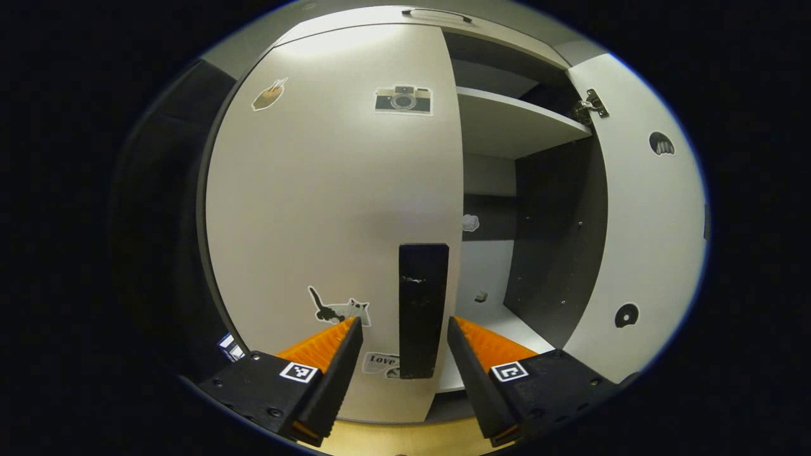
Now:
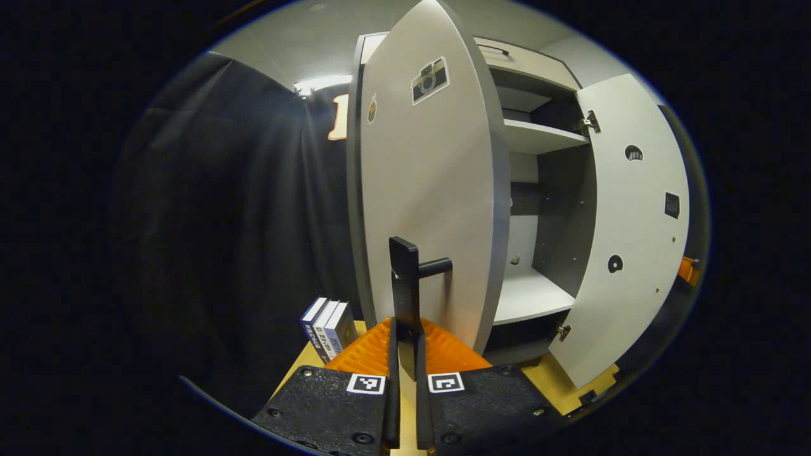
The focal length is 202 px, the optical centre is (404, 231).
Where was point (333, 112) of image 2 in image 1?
hidden
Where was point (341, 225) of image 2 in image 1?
hidden
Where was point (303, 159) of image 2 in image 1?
hidden
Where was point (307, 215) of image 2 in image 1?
hidden
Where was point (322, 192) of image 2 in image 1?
hidden
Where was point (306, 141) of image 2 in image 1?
hidden
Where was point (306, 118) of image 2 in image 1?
hidden
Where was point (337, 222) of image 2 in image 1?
hidden
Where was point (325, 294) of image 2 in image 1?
hidden
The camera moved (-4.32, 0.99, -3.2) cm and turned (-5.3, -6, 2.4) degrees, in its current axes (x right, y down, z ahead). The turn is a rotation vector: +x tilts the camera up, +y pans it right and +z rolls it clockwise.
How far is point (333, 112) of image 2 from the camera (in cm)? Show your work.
In image 1: hidden, so can't triangulate
Estimated depth ≈ 28.5 cm
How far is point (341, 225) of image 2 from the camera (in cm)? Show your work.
In image 1: hidden, so can't triangulate
Estimated depth ≈ 31.4 cm
